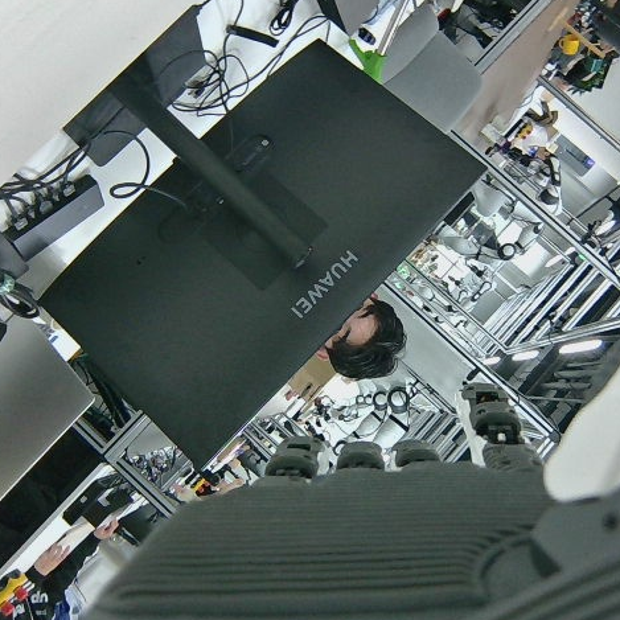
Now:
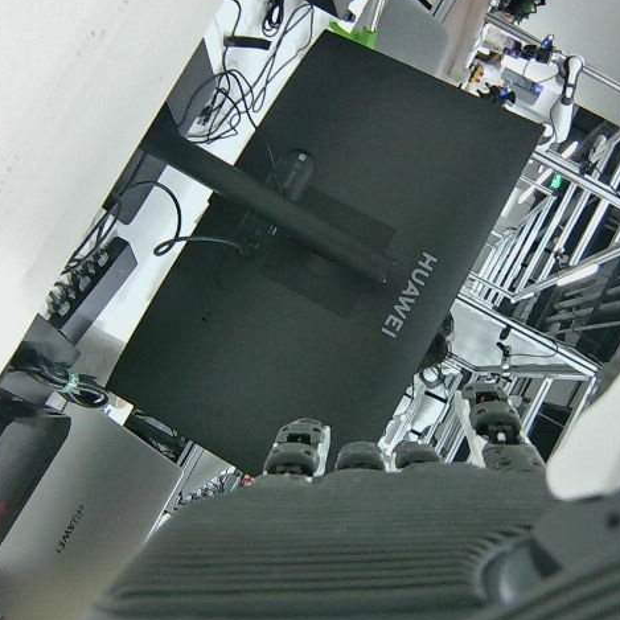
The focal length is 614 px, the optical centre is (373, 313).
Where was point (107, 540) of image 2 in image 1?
[11, 445]
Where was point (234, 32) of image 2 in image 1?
[237, 22]
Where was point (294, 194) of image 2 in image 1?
[248, 173]
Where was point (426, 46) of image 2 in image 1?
[457, 88]
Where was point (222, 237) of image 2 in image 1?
[174, 194]
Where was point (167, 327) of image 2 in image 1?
[105, 261]
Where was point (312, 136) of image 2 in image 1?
[278, 127]
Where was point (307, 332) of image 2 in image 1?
[225, 295]
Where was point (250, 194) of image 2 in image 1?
[198, 159]
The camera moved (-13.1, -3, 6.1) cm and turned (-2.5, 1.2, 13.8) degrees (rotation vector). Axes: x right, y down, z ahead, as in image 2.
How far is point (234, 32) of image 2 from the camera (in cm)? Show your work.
In image 1: (237, 22)
Lens distortion: small
Without the rotation = (237, 22) rotated by (2.5, -1.2, -13.8) degrees = (150, 31)
Shift in x = 150 − 234 = -84 px
Pixels from centre = 150 − 373 = -223 px
Depth = (focal length × move right − pixels from centre × move ahead) / shift = (614 × (-13.1) − (-223) × 6.1) / (-84) = (-8043.4 − (-1360.3)) / (-84) = -6683.1 / (-84) = 79.6 cm
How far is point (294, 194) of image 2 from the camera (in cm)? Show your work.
In image 1: (248, 173)
Lens distortion: small
Without the rotation = (248, 173) rotated by (2.5, -1.2, -13.8) degrees = (200, 180)
Shift in x = 200 − 294 = -94 px
Pixels from centre = 200 − 373 = -173 px
Depth = (focal length × move right − pixels from centre × move ahead) / shift = (614 × (-13.1) − (-173) × 6.1) / (-94) = (-8043.4 − (-1055.3)) / (-94) = -6988.1 / (-94) = 74.3 cm
